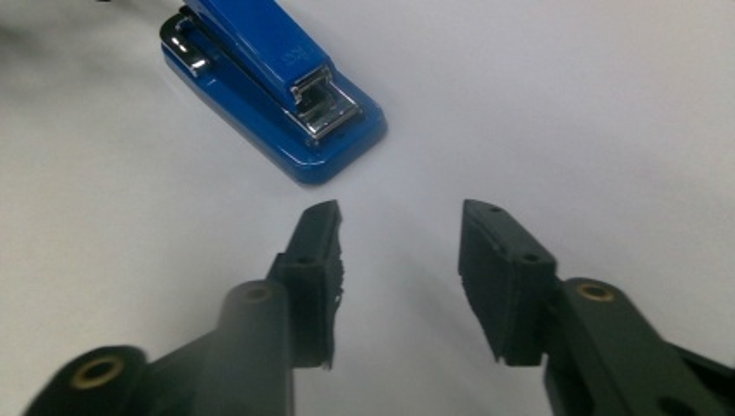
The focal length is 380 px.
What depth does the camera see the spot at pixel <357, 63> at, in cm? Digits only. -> 19.5
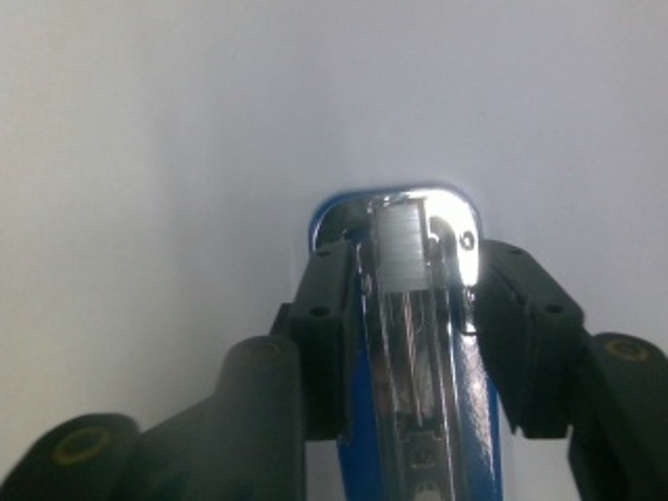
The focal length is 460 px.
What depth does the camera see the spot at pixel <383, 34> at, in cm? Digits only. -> 16.2
